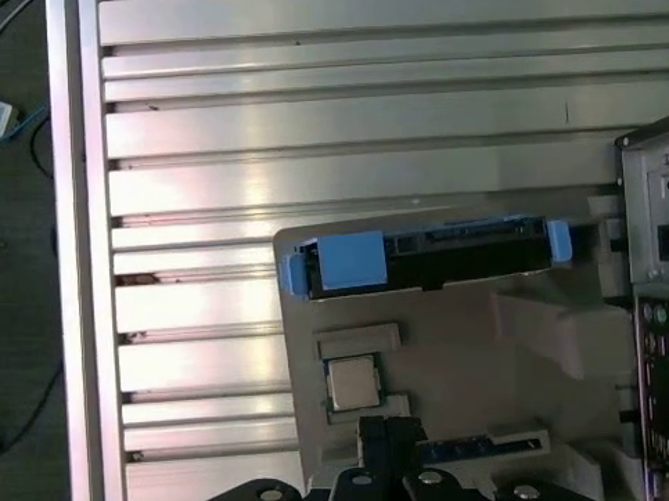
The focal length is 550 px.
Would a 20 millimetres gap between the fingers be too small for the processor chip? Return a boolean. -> True
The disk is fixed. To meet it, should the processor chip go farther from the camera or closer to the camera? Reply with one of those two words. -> closer
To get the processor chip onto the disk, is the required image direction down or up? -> up
